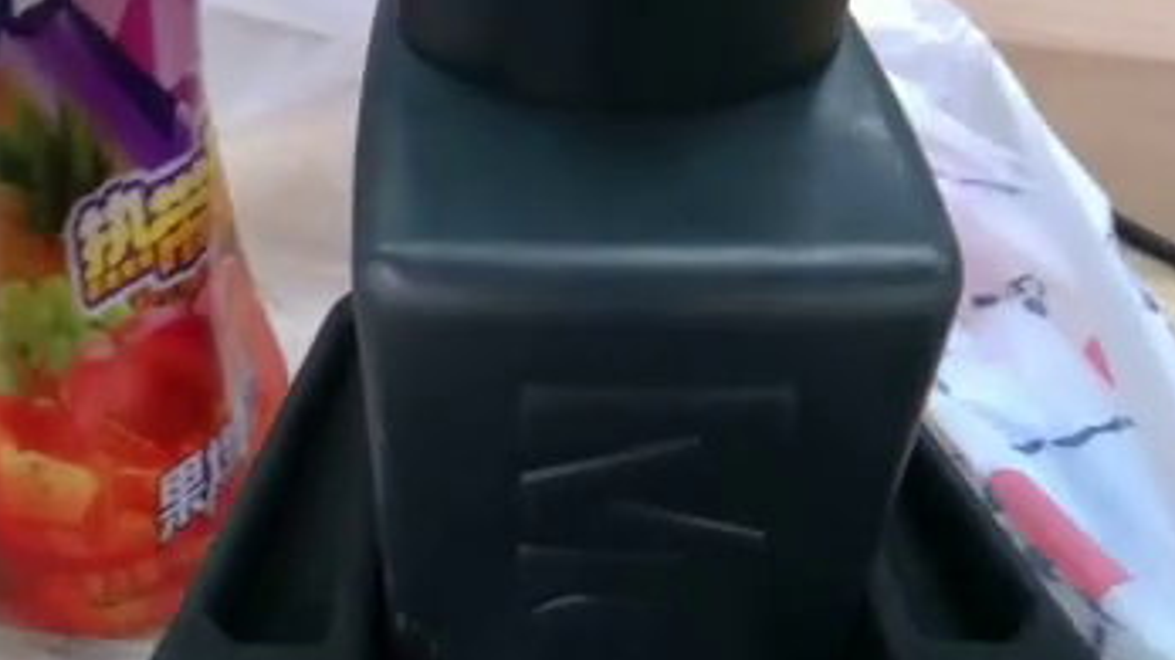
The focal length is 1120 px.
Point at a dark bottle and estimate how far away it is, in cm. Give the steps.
Position in the image: (658, 238)
Opposite edges: (360, 330), (946, 330)
Span in pixels = 946 - 360 = 586 px
True span ≈ 3.3 cm
Depth = focal length · true span / span in pixels = 1120 · 3.3 / 586 = 6.3 cm
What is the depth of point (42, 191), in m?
0.14
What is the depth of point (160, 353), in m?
0.16
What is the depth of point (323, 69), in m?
0.27
